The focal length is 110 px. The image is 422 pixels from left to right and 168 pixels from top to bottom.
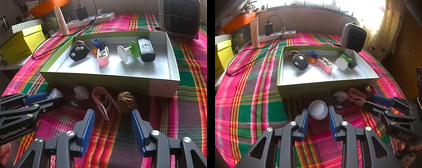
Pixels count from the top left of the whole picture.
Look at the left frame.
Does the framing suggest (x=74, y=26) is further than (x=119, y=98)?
Yes

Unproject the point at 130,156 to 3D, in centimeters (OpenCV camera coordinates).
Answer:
(2.9, 8.1, 9.9)

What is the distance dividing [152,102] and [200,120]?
7.7cm

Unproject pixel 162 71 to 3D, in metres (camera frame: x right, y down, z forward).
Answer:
(0.100, -0.021, 0.165)

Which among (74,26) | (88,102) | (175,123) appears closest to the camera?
(175,123)

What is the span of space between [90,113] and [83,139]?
3.6cm

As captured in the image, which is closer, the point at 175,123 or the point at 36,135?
the point at 175,123

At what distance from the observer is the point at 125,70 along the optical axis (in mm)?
189

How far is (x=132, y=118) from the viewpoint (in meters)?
0.104

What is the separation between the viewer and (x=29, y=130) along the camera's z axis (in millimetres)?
88

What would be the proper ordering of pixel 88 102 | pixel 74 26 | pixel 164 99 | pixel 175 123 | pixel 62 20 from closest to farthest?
pixel 175 123
pixel 164 99
pixel 88 102
pixel 62 20
pixel 74 26

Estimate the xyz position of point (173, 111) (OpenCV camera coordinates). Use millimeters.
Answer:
(92, 36, 119)

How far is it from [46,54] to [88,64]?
0.223 metres

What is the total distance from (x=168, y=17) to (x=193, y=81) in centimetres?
17.9

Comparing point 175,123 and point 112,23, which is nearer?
point 175,123

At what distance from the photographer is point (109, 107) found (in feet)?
0.453

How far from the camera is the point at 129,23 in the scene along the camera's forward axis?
13.94 inches

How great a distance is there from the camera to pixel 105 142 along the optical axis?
118mm

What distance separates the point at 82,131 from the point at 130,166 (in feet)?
0.229

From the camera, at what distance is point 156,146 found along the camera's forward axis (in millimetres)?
60

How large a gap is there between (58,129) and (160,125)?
0.141 meters

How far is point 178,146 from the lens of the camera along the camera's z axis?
0.184ft

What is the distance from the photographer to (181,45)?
0.204m
